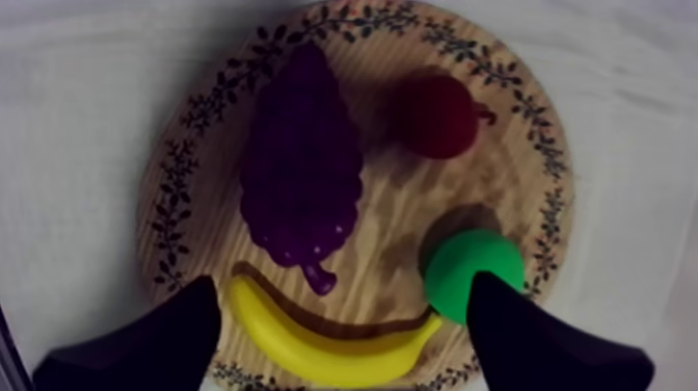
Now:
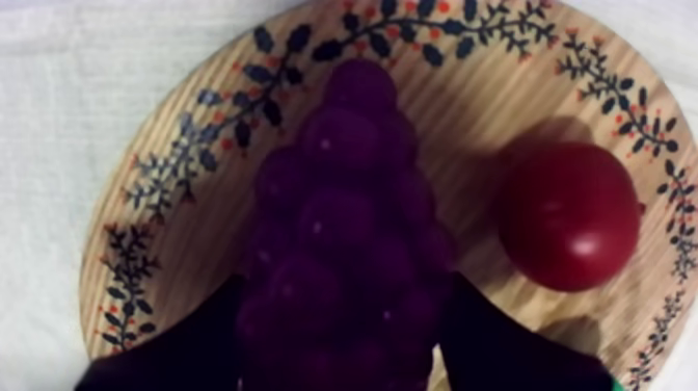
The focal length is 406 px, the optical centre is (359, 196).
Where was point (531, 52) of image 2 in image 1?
[405, 31]
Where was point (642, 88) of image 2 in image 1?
[484, 46]
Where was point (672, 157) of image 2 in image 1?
[519, 88]
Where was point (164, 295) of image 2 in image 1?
[199, 188]
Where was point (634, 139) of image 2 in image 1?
[484, 77]
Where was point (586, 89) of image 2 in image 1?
[443, 49]
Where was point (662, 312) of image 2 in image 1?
[545, 206]
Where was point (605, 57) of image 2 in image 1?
[453, 30]
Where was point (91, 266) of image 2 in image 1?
[153, 170]
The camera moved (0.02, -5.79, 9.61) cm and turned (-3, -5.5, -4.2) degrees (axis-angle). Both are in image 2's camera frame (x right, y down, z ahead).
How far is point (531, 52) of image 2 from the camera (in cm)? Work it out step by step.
Same point in image 1: (405, 31)
Lens distortion: too large to triangulate
Depth by eye ≈ 11.2 cm
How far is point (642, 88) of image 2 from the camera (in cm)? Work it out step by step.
Same point in image 1: (484, 46)
Lens distortion: too large to triangulate
Depth by eye ≈ 11.9 cm
